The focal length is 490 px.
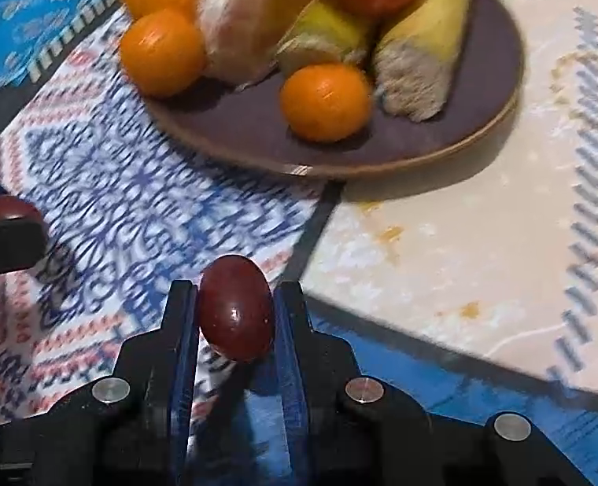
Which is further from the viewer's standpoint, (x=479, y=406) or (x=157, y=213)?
(x=157, y=213)

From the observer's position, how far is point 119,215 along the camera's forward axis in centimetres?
18.8

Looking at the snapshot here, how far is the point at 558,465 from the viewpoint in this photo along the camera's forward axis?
65 millimetres

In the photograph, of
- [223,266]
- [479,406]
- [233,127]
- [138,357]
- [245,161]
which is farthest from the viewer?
[233,127]

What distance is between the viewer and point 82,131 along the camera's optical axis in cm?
21.4

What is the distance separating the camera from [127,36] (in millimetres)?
178

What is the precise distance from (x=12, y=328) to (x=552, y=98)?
25.5 centimetres

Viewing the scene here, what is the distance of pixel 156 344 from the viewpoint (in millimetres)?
93

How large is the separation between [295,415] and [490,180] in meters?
0.139

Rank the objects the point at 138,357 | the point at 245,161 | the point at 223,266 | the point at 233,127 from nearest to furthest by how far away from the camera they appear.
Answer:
the point at 138,357 < the point at 223,266 < the point at 245,161 < the point at 233,127

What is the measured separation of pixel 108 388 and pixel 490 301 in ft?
0.429

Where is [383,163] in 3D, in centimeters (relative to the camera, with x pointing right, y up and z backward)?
(3.0, 2.7, -16.7)

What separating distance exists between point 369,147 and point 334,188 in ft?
0.069

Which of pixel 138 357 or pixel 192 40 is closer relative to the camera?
pixel 138 357

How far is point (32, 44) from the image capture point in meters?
0.256

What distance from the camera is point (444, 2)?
0.183 metres

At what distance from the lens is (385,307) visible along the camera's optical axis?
0.163m

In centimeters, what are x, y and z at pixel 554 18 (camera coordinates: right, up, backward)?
(14.9, 11.9, -22.7)

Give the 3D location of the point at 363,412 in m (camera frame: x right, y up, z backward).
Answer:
(0.011, -0.028, -0.078)

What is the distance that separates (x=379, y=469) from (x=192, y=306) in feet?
0.198

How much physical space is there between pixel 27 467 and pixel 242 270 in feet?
0.238

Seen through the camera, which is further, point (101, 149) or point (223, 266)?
point (101, 149)

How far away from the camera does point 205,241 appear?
18.0 cm
